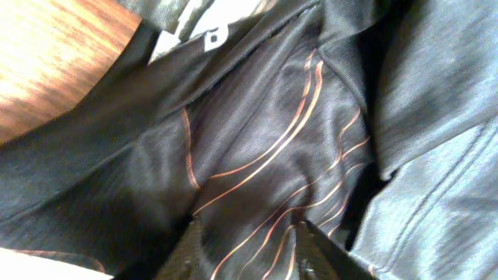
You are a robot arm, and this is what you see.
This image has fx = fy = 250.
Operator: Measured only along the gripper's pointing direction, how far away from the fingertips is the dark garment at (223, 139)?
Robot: Roughly 1.2 cm
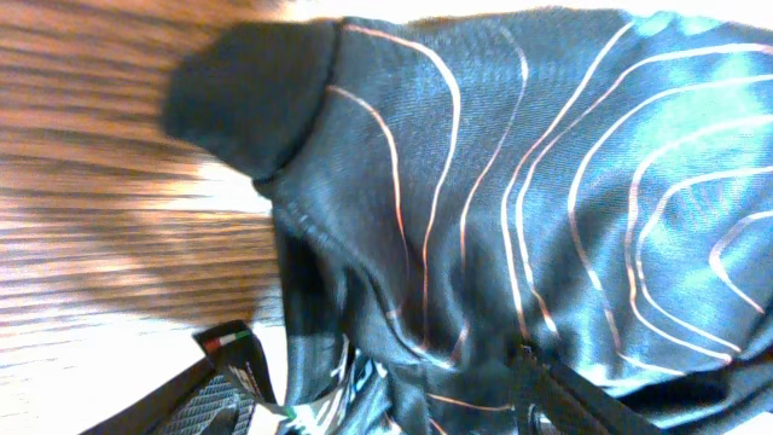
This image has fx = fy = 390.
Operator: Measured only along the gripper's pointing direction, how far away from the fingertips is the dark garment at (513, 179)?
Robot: Roughly 0.7 cm
